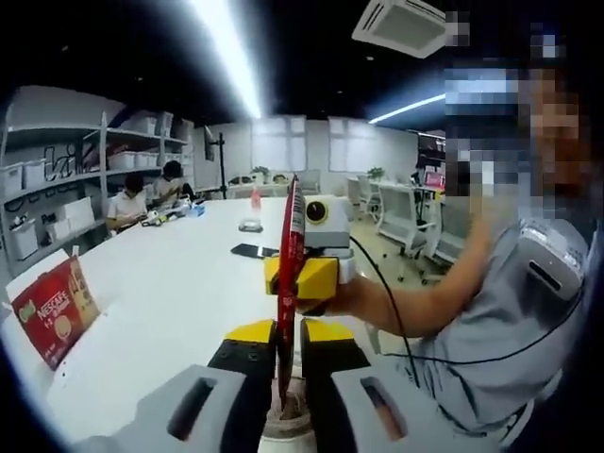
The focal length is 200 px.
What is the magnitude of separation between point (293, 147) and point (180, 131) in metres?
2.920

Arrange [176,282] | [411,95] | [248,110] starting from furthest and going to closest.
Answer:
[248,110]
[411,95]
[176,282]

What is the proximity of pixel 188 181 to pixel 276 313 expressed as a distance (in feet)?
15.519

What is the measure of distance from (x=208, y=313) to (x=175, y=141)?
406.1cm

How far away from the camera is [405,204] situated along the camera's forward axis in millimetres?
1644

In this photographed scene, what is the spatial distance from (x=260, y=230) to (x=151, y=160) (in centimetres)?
294.1

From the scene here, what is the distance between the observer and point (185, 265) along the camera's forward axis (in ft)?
1.897

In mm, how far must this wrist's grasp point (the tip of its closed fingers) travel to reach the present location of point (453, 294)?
330

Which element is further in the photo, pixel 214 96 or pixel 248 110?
pixel 248 110

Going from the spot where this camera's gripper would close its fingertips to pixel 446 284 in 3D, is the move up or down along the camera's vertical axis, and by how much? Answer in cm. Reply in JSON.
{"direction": "down", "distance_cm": 5.6}

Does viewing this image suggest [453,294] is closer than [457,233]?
Yes

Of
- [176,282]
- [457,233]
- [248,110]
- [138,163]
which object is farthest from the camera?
[248,110]

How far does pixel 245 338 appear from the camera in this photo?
0.085 metres

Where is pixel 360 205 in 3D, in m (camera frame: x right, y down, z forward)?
(1.536, -0.550, 4.542)

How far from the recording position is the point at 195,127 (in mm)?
4352

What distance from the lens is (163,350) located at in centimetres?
25.2

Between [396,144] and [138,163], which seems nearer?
[138,163]

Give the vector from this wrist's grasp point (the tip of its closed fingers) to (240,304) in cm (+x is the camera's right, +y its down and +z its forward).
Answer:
(-12.2, 12.0, 29.0)

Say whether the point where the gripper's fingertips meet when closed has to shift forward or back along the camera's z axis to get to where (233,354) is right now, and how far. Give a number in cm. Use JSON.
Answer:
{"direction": "back", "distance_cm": 5.3}

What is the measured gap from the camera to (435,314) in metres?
0.272

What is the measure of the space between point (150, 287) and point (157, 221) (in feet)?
2.485

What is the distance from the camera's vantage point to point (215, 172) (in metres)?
4.676

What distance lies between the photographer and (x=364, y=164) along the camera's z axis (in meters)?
5.021

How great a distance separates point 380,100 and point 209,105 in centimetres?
381.4

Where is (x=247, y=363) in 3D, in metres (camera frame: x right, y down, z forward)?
(-0.019, 0.055, 0.066)

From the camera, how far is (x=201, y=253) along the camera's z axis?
0.669 m

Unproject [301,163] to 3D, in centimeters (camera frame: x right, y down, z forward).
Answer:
(16.0, -169.8, 504.3)
